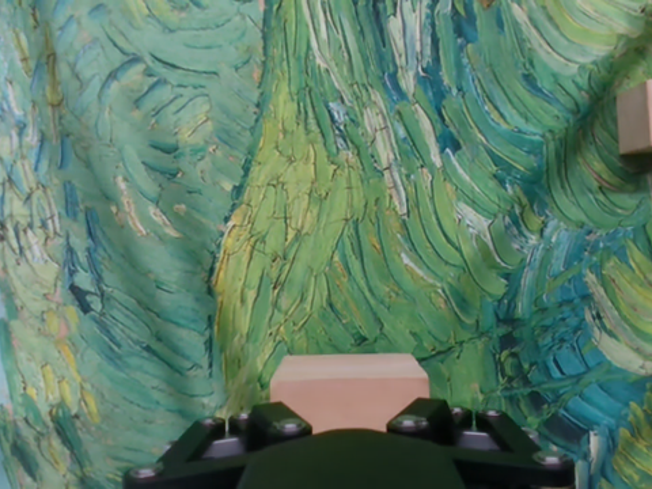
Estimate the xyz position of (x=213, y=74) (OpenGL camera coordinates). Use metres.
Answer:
(-0.054, 0.083, -0.301)

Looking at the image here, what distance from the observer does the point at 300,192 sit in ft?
1.00

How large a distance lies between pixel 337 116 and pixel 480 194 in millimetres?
82

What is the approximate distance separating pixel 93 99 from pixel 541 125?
22.0cm

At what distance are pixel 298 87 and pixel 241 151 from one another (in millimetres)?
42

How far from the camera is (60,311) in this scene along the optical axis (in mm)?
298

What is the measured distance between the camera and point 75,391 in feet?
0.98

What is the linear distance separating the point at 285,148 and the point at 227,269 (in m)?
0.07

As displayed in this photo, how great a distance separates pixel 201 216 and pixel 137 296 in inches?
1.90

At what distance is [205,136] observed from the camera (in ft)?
0.99

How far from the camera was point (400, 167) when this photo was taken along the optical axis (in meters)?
0.31

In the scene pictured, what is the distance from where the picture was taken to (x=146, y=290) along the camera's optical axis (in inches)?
11.73

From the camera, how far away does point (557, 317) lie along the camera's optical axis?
30.8cm

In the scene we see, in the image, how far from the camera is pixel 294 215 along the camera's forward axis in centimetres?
30.4

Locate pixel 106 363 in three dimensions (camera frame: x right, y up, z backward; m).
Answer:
(-0.103, -0.056, -0.298)

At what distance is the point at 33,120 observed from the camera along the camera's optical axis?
0.30 m

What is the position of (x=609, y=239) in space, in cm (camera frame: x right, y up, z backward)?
(14.6, 0.2, -31.0)

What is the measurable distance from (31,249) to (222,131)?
10.5 centimetres
